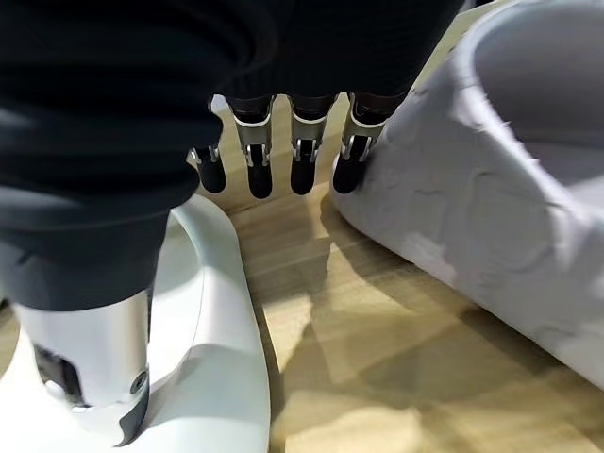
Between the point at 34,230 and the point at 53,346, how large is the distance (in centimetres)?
2.7

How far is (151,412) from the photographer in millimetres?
99

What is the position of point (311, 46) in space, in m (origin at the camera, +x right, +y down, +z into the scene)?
(0.005, -0.043, 0.066)

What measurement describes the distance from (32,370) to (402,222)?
199 millimetres

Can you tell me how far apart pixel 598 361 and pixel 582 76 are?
0.357 ft

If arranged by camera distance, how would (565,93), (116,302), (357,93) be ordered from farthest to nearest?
(565,93)
(357,93)
(116,302)

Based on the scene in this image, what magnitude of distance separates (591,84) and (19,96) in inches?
7.23

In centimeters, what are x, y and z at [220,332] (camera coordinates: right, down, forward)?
(-2.7, 3.7, 12.1)

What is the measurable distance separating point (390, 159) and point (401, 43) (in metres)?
0.06

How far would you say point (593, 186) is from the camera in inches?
5.32

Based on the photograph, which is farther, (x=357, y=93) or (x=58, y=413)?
(x=58, y=413)

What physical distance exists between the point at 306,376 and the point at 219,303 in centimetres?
5.2

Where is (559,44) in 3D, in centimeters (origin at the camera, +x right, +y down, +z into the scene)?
(9.8, -7.1, 10.6)

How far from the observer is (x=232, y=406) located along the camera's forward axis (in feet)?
0.35

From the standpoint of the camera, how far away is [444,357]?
0.415 feet

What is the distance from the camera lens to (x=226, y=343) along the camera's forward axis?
0.393 ft

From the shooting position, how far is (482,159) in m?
0.09

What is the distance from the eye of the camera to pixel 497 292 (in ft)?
0.34

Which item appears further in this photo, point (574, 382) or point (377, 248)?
point (377, 248)

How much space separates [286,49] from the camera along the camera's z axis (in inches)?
2.58

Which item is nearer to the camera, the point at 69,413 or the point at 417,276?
the point at 69,413

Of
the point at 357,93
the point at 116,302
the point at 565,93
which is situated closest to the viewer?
the point at 116,302

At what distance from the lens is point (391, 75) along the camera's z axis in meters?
0.08
